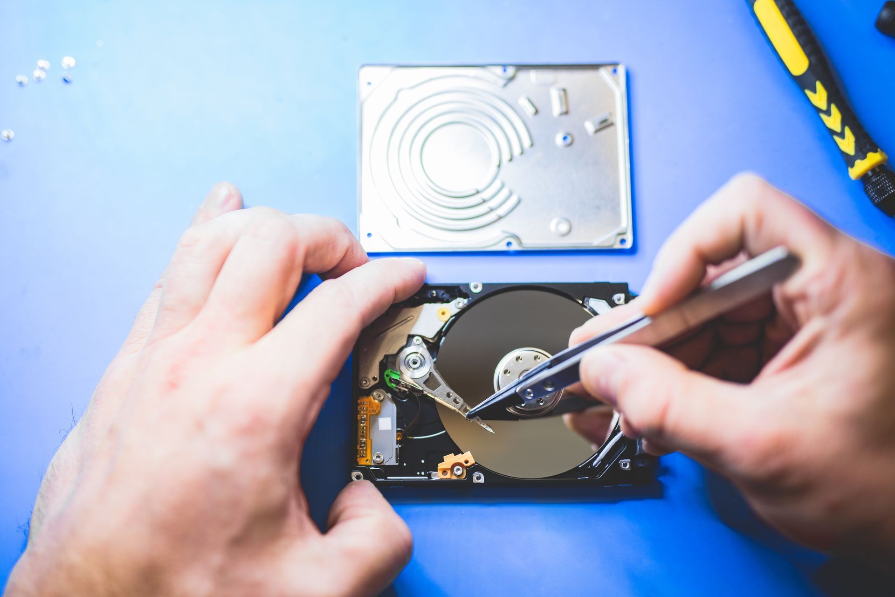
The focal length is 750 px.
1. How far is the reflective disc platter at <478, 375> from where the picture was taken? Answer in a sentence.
The depth is 26.0 cm.
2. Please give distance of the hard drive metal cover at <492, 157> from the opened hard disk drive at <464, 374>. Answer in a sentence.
The distance is about 8.6 cm.
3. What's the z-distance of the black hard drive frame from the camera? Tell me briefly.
About 25.3 cm.
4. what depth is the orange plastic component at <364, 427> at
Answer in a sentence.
The camera is 25.1 cm from the orange plastic component at <364, 427>.
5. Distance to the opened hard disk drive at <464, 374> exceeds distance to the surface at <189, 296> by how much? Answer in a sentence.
I'd say 5.0 cm.
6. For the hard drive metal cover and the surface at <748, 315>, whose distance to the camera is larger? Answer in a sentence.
My answer is the hard drive metal cover.
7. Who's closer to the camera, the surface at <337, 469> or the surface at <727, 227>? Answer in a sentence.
Pretty sure it's the surface at <727, 227>.
